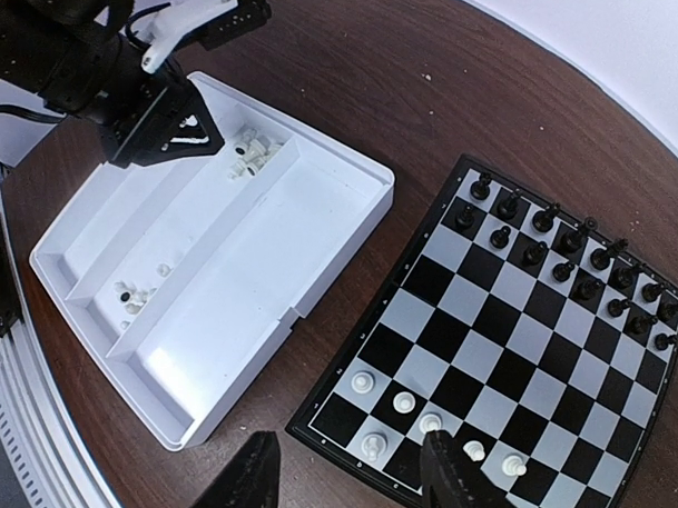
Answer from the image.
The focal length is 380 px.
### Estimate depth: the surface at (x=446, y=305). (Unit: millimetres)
283

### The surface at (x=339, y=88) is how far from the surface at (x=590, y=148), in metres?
0.288

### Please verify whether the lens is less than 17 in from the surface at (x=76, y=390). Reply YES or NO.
YES

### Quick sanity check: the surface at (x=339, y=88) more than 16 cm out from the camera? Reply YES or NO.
YES

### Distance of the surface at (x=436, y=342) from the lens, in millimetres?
273

